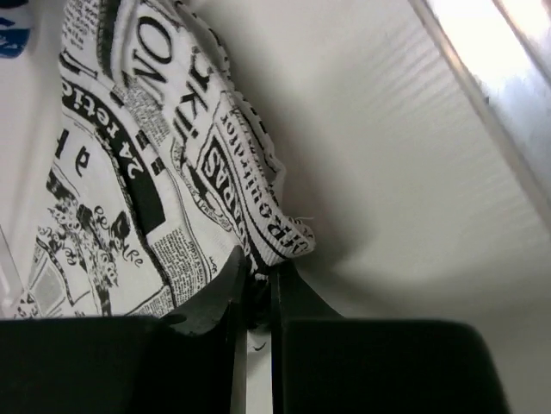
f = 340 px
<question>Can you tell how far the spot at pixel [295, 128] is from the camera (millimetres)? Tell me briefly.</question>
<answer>The spot at pixel [295, 128] sits 133 millimetres from the camera.</answer>
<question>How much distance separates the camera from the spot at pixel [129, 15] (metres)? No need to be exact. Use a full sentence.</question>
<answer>The estimated depth of the spot at pixel [129, 15] from the camera is 0.15 metres.</answer>
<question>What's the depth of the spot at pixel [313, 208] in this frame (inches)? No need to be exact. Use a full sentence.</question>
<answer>In camera coordinates, the spot at pixel [313, 208] has a depth of 5 inches.</answer>
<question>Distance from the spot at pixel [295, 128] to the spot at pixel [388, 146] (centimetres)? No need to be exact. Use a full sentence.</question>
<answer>Measured point to point, the spot at pixel [388, 146] and the spot at pixel [295, 128] are 4 centimetres apart.</answer>
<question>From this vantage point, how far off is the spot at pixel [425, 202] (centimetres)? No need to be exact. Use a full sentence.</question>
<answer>The distance between the lens and the spot at pixel [425, 202] is 11 centimetres.</answer>
